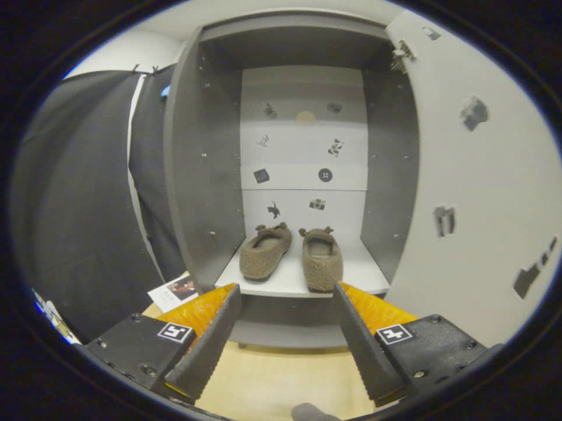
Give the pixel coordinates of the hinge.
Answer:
[403, 54]

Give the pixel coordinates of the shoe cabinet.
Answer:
(204,169)

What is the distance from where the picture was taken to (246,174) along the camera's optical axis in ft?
1.650

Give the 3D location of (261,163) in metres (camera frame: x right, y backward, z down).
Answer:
(-0.053, -0.490, -0.145)

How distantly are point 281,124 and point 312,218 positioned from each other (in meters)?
0.309

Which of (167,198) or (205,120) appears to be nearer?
(205,120)

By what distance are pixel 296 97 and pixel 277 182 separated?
286 millimetres

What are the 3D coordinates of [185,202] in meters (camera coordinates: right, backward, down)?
(-0.145, -0.259, -0.015)

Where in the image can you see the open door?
[479,193]

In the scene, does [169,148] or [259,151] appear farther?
[259,151]

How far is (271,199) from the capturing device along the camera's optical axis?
515 mm

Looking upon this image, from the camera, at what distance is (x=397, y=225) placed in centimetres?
29.6

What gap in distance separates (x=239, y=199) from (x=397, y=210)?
15.07 inches

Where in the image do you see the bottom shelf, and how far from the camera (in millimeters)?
[367,274], 345 millimeters

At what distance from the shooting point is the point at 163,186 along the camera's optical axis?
0.745m

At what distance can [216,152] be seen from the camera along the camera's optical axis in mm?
352

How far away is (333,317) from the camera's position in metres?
0.427

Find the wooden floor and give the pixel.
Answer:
[274,380]

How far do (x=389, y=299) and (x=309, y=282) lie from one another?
161 millimetres

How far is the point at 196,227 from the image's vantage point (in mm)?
290

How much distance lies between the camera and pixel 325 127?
446mm

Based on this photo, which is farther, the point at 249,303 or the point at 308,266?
the point at 249,303
